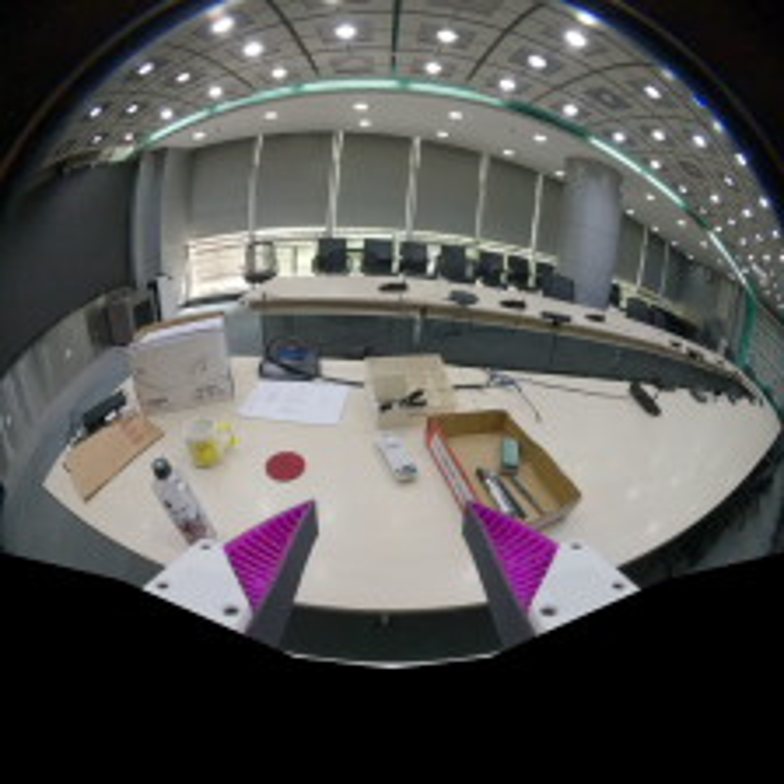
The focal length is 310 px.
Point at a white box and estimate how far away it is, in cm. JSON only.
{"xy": [386, 379], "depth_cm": 83.3}
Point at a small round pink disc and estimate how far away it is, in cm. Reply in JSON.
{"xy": [285, 467], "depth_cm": 62.4}
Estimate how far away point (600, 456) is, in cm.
71.6
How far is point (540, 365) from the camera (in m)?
2.324
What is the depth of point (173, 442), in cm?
63.1
